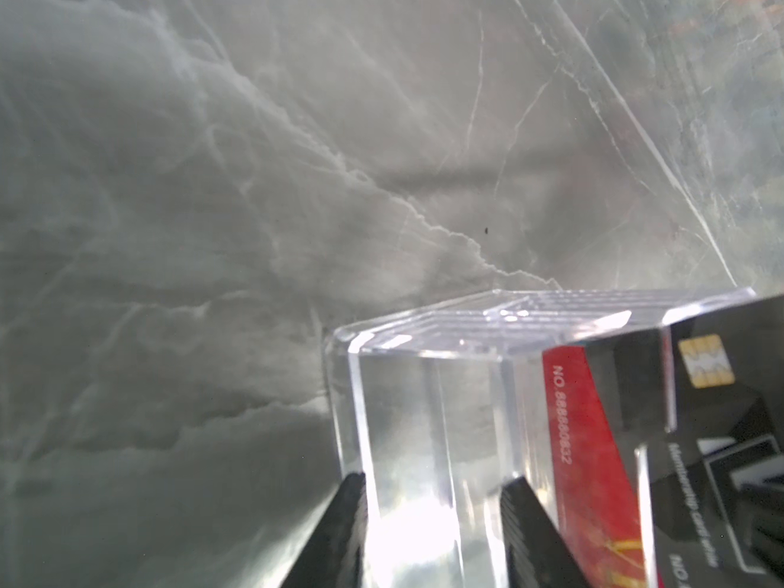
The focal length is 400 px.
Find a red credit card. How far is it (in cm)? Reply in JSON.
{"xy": [579, 433], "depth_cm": 11.2}
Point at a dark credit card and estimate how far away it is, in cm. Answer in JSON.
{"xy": [782, 402], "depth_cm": 8.1}
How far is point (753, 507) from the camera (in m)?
0.087
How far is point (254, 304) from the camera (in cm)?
9.3
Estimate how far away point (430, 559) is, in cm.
11.8
